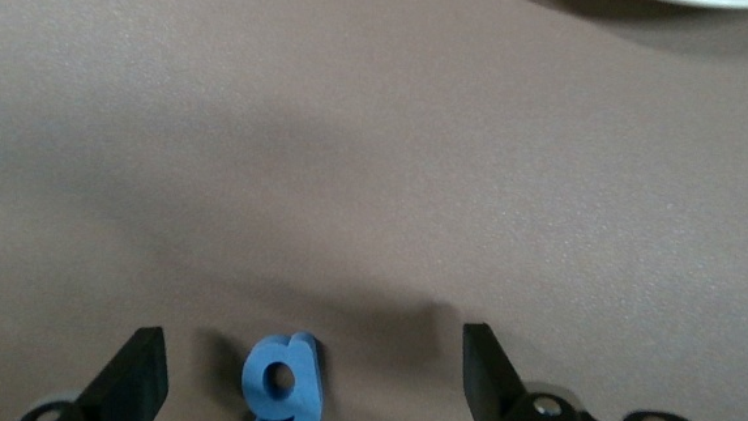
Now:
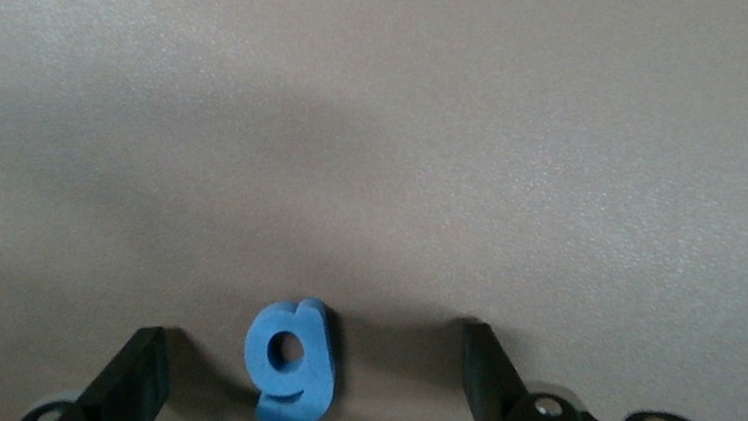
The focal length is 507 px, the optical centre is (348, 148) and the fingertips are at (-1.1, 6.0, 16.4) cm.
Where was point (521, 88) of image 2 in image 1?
[503, 124]
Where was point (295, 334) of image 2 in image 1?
[287, 364]
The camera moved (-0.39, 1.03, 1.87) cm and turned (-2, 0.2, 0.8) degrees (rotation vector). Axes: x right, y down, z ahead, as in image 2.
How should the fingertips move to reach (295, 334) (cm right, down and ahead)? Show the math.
Same point in image 1: (287, 364)
Lens distortion: small, but the shift is too small to rely on once the turn is undone
Depth by eye ≈ 14.0 cm
Right of the camera = (x - centre x) × depth / focal length = (295 - 348) × 14.0 / 507 = -1.5 cm
Down from the camera = (y - centre y) × depth / focal length = (334 - 148) × 14.0 / 507 = 5.1 cm
Offset = (right, down, depth) - fingertips = (-1.5, 5.1, 14.0) - (-1.1, 6.0, 16.4) = (-0.4, -0.9, -2.4) cm
Between the fingers? maybe
